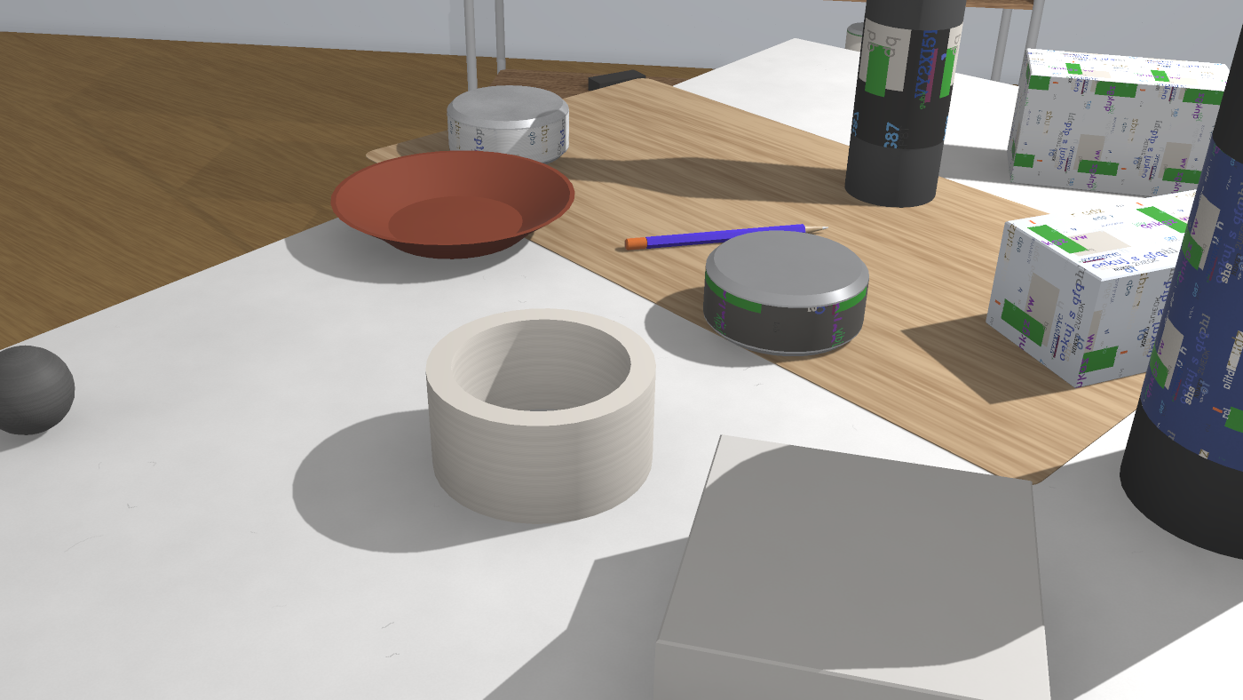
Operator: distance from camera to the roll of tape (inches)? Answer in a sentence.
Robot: Its depth is about 18.6 in.
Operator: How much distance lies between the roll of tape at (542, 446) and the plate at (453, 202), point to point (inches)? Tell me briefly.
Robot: Straight line: 13.0 in.
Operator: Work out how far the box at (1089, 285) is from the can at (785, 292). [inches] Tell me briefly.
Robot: Roughly 5.6 in in a straight line.
